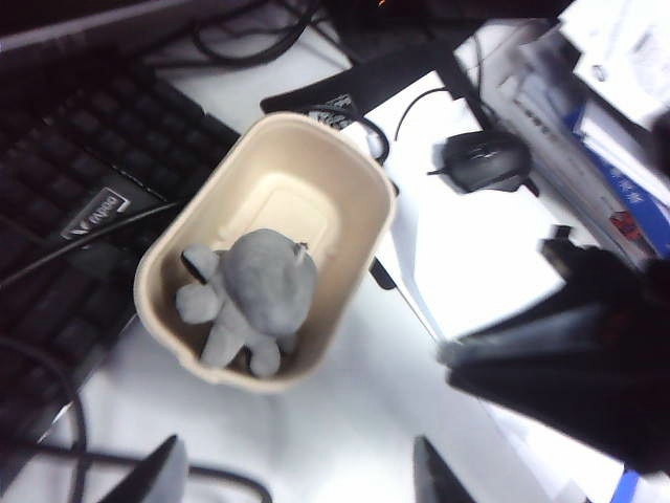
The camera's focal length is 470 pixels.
What's the sideways correction so the jaws line up with the keyboard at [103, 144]? Give it in inches. Just the number. Count right as positive. -6
In gripper-forward terms, how far away is the keyboard from the tips? Give it in inches. Just the number. 9
